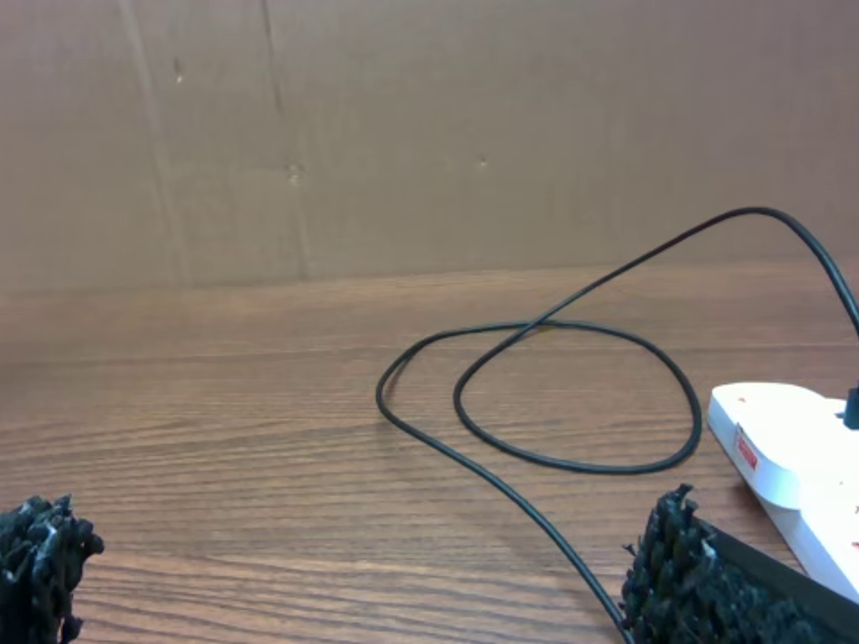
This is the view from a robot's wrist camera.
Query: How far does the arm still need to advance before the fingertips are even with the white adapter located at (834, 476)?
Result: Still 14.0 cm.
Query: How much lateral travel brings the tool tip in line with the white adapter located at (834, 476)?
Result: Just about 21.7 cm to the right.
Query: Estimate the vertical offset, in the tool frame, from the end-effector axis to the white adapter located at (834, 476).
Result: Go 10.4 cm down.
